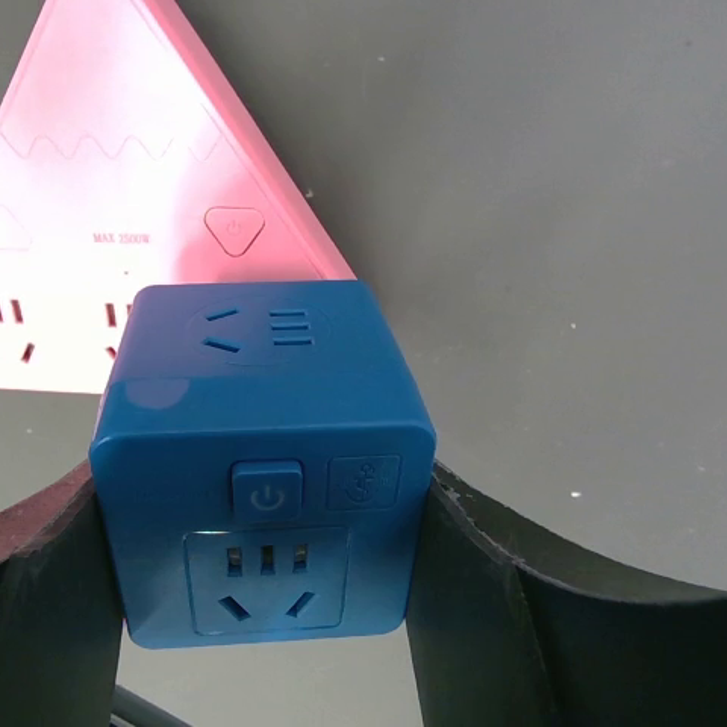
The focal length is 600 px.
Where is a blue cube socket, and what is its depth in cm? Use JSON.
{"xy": [262, 450], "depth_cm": 9.9}
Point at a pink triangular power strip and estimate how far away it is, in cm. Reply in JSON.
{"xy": [127, 174], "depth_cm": 15.2}
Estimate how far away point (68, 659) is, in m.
0.090
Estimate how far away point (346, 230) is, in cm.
19.6
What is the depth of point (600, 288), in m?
0.197
